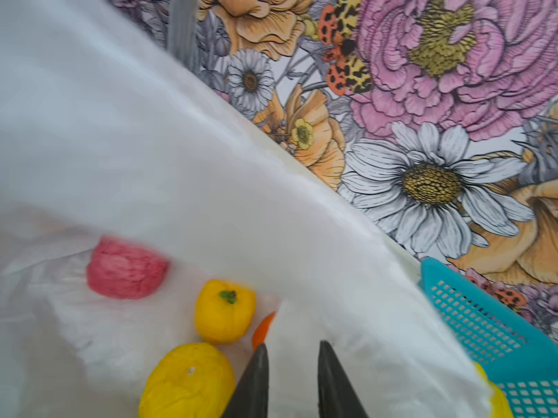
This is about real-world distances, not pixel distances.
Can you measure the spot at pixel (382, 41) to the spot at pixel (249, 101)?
11.7 inches.
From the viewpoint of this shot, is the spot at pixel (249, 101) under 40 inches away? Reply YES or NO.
YES.
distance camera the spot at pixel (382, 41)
15.3 inches.
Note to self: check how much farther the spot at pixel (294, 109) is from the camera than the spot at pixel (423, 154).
3.6 inches.
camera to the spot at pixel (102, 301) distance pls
9.3 inches.
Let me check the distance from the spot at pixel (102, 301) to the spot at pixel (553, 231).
25.9 inches.
